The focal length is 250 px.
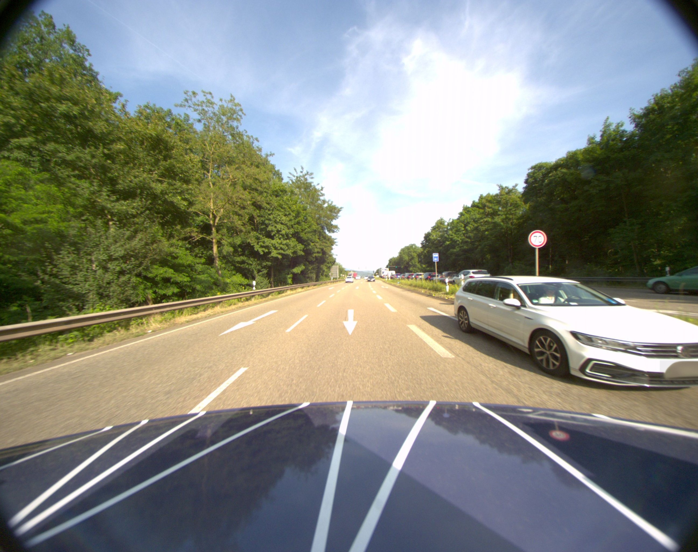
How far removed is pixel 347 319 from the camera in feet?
30.8

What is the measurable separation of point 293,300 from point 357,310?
725cm

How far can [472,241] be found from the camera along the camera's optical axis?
48670 millimetres

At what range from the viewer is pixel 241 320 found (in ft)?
32.4

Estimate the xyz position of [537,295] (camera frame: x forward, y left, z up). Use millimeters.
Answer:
(5796, -4420, -382)

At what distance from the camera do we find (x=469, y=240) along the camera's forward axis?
56.1 meters

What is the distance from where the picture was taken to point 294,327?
824 centimetres

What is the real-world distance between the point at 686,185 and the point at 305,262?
35.2 metres

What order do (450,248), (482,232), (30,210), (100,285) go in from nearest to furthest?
(100,285) < (30,210) < (482,232) < (450,248)

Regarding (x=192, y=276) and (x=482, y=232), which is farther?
(x=482, y=232)

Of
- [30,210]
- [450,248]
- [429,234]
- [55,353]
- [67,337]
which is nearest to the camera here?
[55,353]

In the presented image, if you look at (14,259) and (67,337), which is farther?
(14,259)

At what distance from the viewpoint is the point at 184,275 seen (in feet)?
71.3

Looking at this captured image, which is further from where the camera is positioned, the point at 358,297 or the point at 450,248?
the point at 450,248

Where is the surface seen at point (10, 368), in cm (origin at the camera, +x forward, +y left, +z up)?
(490, 679, -179)

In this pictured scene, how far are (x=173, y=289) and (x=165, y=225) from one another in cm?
1087

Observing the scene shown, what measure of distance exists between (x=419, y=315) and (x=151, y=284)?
21.2m

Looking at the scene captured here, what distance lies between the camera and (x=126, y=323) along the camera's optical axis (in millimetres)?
7194

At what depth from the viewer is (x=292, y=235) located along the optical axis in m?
29.5

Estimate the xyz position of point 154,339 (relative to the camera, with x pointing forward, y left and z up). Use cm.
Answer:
(709, 568, -176)

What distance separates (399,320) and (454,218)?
180 feet

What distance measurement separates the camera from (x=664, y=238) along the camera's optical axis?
16.1 m

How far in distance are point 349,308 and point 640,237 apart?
24.7 metres
